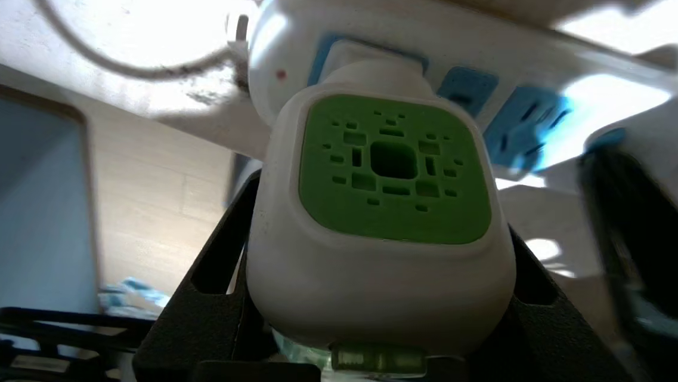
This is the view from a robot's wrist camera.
deeper of pixel (18, 359) and pixel (590, 156) - pixel (18, 359)
distance from camera to pixel (25, 341) - 34.8 cm
pixel (570, 210) camera depth - 21.6 cm
